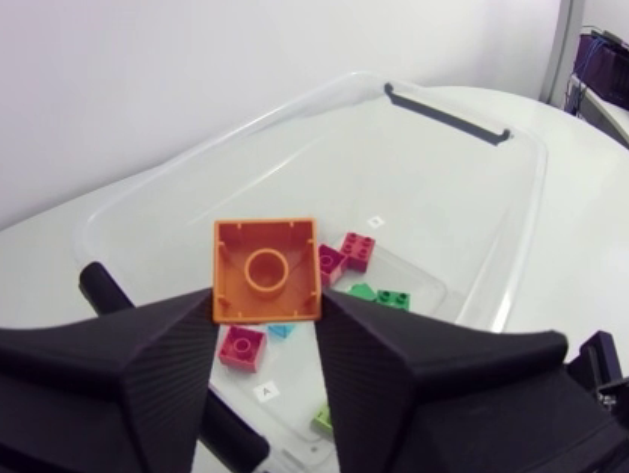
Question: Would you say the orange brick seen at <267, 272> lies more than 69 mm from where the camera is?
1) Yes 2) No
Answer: 1) Yes

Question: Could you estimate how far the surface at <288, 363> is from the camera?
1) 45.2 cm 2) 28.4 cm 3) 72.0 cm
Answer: 2) 28.4 cm

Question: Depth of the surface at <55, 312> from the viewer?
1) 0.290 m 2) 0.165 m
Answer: 1) 0.290 m

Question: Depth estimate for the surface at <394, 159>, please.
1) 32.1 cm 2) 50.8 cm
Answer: 1) 32.1 cm

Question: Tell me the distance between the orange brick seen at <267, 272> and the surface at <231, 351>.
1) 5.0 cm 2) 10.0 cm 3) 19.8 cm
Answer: 3) 19.8 cm

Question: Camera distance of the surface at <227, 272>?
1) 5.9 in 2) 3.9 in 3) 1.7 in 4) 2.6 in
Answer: 2) 3.9 in

